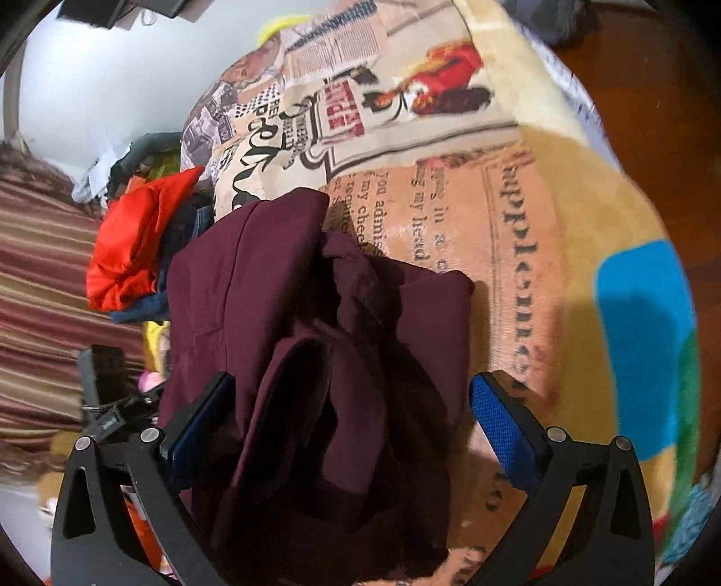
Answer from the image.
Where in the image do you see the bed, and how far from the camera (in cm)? (517, 216), 11 cm
